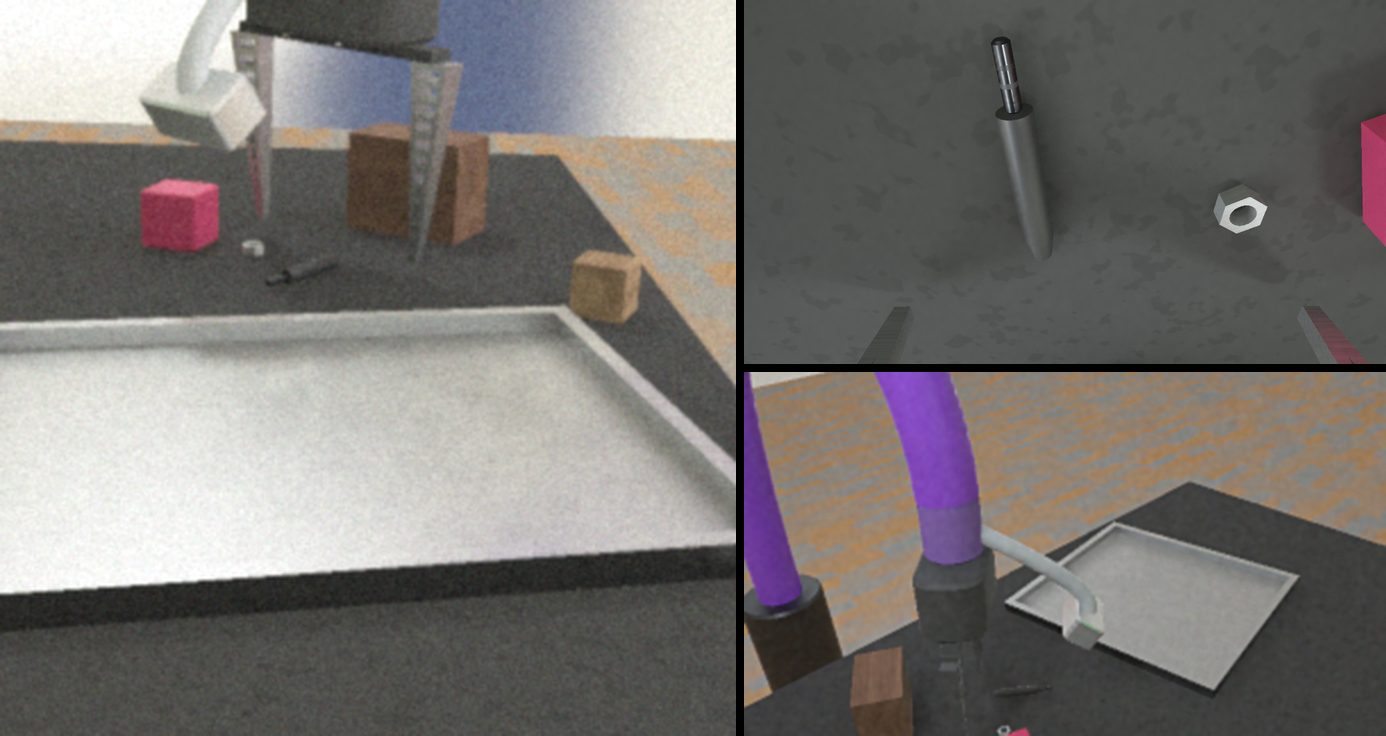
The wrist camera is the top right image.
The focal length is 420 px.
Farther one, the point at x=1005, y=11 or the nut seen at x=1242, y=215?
nut seen at x=1242, y=215
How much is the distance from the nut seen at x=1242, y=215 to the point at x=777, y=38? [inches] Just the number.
4.1
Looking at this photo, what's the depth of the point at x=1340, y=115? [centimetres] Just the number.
8.7
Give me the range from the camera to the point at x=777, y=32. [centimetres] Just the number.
7.5
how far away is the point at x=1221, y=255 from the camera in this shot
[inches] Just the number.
4.4
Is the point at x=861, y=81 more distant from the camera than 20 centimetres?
No
